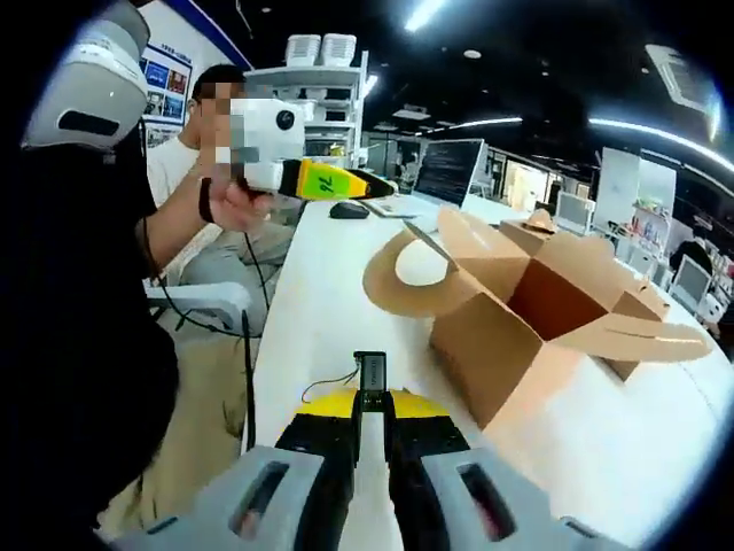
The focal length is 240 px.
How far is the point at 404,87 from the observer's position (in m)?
3.420

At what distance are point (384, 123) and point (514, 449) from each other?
6.336 m

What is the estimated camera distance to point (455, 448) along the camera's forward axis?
6.1cm

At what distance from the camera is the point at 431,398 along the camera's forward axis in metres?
0.151

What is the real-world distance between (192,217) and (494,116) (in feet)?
18.078

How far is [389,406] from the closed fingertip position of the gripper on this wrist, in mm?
31

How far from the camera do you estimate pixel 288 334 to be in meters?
0.201

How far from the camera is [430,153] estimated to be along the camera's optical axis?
32.90 inches

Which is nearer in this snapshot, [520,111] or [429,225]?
[429,225]

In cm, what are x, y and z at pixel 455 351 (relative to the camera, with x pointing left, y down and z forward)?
(-6.1, 5.4, 16.4)

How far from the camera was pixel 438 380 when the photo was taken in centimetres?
16.6

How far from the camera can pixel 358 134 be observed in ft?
5.826

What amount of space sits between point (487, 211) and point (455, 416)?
0.916 metres

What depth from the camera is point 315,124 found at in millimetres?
1741

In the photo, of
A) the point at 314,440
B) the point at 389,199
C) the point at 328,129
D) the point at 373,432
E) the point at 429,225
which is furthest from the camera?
the point at 328,129

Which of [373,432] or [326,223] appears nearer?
[373,432]

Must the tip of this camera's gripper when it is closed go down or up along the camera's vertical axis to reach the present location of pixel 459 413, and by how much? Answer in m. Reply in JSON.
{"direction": "down", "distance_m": 0.037}

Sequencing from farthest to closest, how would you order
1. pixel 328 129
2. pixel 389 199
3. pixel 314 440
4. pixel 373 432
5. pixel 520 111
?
pixel 520 111
pixel 328 129
pixel 389 199
pixel 373 432
pixel 314 440

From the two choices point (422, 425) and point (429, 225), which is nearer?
point (422, 425)

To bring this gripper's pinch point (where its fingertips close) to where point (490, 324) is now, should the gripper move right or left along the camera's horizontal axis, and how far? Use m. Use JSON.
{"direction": "right", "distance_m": 0.056}

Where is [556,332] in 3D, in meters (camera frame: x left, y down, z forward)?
(-0.158, 0.046, 0.159)

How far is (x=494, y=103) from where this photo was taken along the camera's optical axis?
10.328 ft

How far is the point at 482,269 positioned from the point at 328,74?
2.404 m

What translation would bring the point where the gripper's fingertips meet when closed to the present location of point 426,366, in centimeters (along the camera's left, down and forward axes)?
(-3.1, 1.5, 5.2)

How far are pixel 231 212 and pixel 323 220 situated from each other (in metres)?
0.356

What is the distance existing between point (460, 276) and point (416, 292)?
18 millimetres

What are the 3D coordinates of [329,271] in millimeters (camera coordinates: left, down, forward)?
(56, -9, 317)
